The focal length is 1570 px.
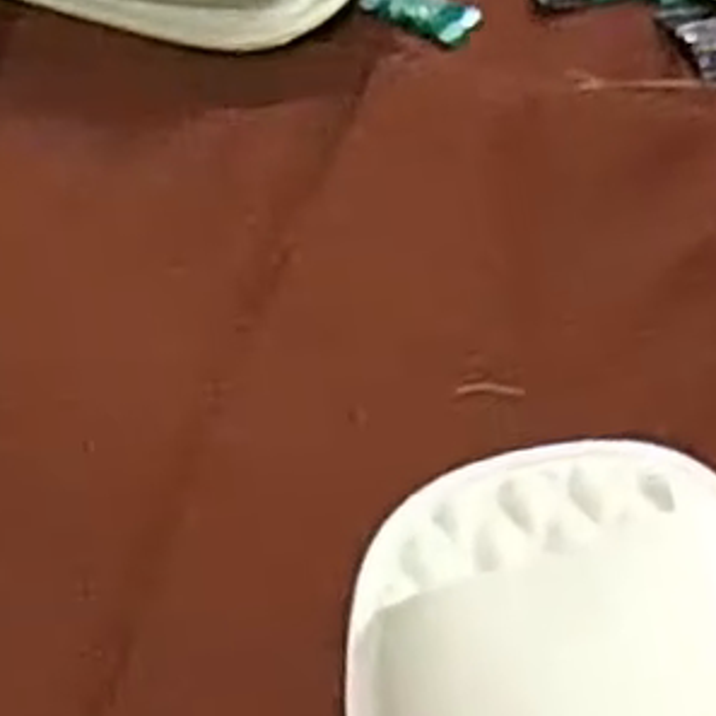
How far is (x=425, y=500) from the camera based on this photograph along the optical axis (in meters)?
0.410

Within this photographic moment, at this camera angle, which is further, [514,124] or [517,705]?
[514,124]

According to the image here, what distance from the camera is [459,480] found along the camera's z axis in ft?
1.361

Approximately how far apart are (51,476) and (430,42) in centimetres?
22.0

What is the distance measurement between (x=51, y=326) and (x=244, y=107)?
0.367 ft

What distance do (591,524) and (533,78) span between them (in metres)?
0.203

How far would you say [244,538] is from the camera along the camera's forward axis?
1.424 feet

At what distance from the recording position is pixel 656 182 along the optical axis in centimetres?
52.0

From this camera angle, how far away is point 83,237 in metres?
0.494

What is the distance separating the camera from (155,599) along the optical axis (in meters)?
0.419

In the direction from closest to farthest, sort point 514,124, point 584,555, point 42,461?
1. point 584,555
2. point 42,461
3. point 514,124

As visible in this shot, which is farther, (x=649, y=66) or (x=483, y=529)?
(x=649, y=66)

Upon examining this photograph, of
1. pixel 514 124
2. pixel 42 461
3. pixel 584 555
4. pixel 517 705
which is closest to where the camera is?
pixel 517 705

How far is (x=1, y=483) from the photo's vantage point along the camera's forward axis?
435mm

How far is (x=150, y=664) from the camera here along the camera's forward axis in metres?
0.406

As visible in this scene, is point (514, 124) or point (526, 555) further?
point (514, 124)

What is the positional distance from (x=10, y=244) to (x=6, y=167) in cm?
3.5

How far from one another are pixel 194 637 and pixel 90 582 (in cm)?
3.2

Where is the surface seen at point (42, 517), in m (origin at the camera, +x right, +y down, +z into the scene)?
(-0.084, 0.043, 0.430)

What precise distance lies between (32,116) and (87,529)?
0.166 meters

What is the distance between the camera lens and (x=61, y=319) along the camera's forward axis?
1.552 feet

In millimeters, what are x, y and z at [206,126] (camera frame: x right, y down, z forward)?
(-50, -77, 529)

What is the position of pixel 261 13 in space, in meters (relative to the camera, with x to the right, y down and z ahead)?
(-0.033, -0.120, 0.549)
